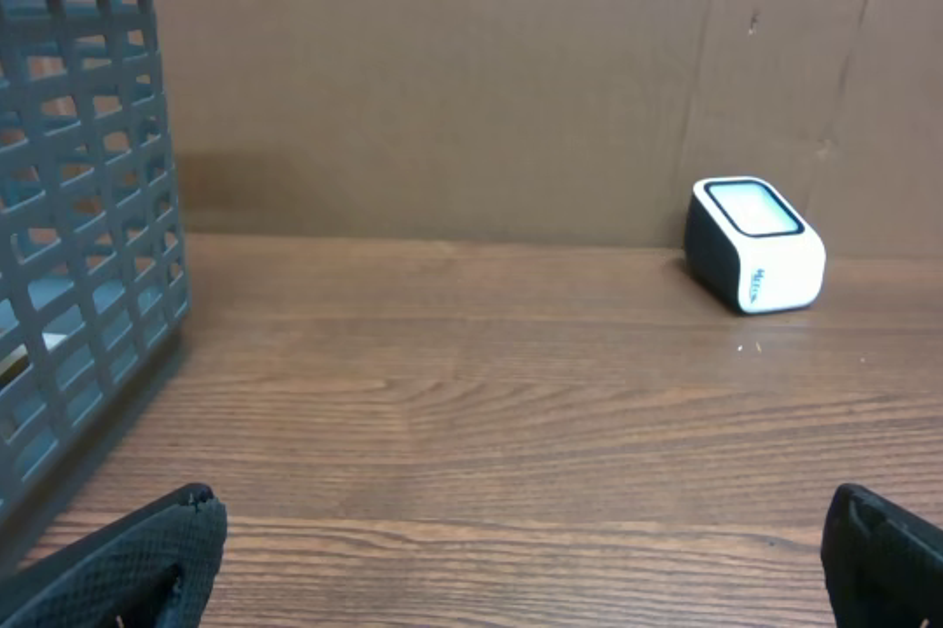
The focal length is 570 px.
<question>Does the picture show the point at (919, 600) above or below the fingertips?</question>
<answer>Below.</answer>
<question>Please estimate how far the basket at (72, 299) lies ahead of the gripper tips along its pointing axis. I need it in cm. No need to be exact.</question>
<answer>~19 cm.</answer>
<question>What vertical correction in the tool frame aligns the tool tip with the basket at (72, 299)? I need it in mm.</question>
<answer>45 mm down.</answer>
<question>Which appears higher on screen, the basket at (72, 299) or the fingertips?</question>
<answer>The basket at (72, 299).</answer>
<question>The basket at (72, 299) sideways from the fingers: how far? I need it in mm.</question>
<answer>224 mm to the left.</answer>
